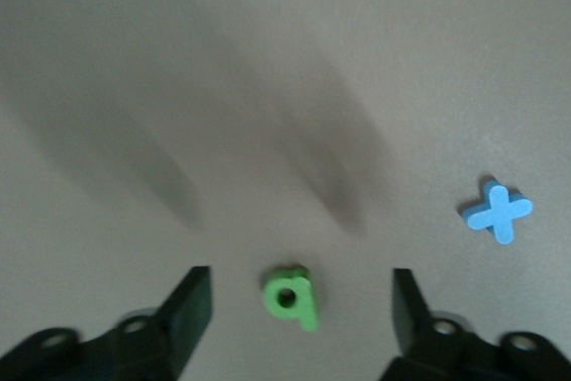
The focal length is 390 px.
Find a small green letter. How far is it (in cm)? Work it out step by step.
Pixel: (289, 300)
Edge pixels: (267, 307), (313, 296)
Apparent size = sqrt((313 - 267)^2 + (307 - 296)^2) = 47 px
Actual size: about 2.4 cm
Distance from the camera = focal length * actual size / apparent size = 390 * 2.4 / 47 = 19.9 cm
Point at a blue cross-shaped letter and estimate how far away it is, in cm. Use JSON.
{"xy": [496, 214], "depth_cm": 17.8}
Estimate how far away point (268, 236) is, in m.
0.191
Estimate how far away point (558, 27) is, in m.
0.161
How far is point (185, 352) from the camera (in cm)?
12.7
